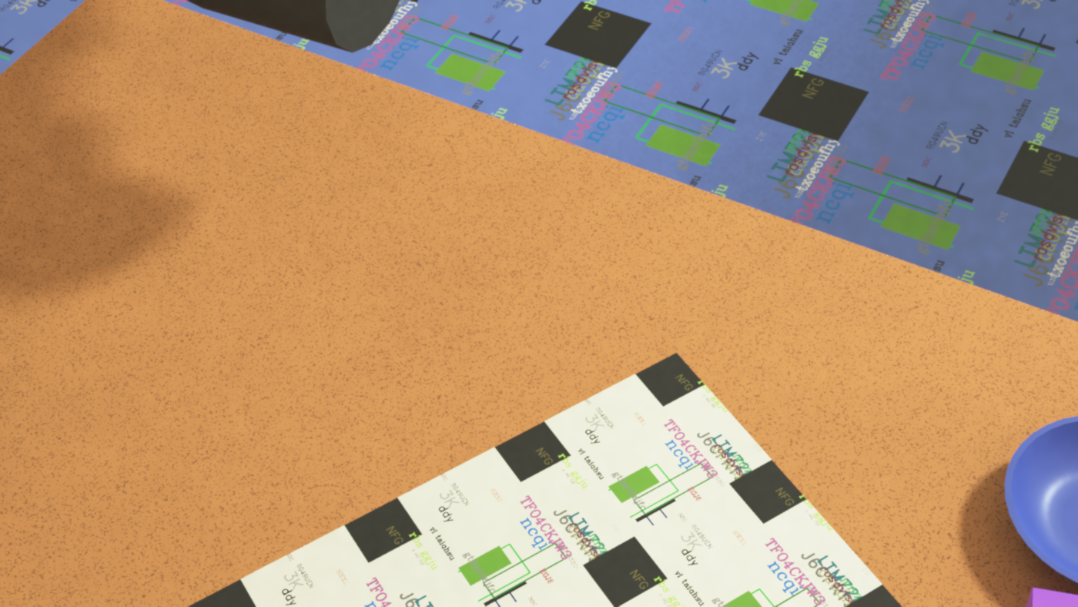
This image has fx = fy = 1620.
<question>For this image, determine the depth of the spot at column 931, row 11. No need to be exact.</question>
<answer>85 inches</answer>
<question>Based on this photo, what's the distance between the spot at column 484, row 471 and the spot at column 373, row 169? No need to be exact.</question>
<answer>9 inches</answer>
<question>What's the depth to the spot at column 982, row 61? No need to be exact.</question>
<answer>83 inches</answer>
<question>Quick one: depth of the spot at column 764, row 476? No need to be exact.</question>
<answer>31 inches</answer>
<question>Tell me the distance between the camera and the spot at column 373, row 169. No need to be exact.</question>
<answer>37 inches</answer>
